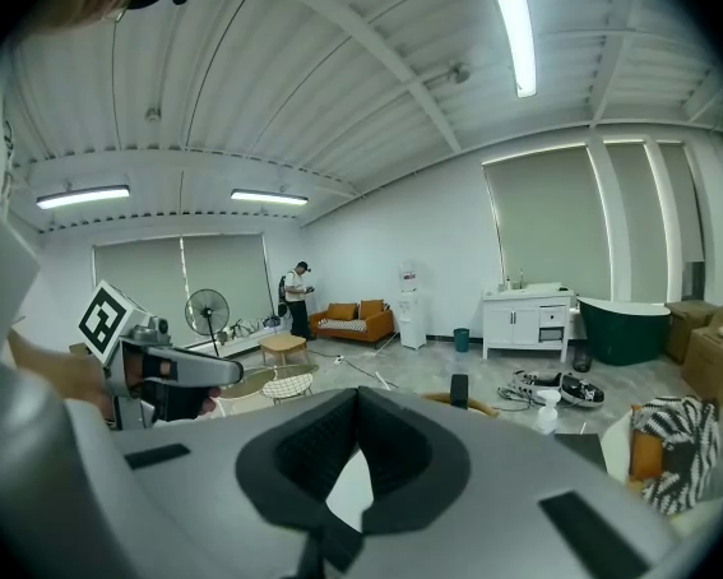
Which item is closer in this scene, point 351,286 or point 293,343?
point 293,343

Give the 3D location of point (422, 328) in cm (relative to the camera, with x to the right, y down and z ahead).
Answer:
(92.1, 58.1, 278.5)

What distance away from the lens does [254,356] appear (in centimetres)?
314.3

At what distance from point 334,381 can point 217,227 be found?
3.63 metres

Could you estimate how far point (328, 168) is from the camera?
101.54 inches

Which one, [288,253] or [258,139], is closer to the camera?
[258,139]

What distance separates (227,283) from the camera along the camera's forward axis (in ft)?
11.25

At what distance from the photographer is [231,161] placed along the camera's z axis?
5.779ft

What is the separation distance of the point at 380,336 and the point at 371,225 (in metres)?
1.94

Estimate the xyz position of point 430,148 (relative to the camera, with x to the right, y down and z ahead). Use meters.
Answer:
(0.969, -1.985, 2.296)

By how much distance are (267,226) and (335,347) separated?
10.191 ft

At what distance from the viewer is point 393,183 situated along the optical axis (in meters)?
2.97

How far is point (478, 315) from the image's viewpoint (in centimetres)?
242.8

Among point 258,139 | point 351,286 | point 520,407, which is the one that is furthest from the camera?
point 351,286

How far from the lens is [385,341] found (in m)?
3.18

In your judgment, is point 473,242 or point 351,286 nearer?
point 473,242

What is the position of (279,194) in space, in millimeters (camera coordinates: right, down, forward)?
(-1145, -1351, 2449)

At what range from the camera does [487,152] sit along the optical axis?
2026 millimetres

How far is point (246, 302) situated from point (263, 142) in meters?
3.09

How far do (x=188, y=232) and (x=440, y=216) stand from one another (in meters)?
4.40

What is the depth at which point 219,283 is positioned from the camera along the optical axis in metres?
3.31

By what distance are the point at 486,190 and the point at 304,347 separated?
10.614ft

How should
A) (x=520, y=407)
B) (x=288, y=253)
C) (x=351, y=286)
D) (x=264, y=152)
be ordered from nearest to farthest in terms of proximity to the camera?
(x=520, y=407), (x=264, y=152), (x=351, y=286), (x=288, y=253)
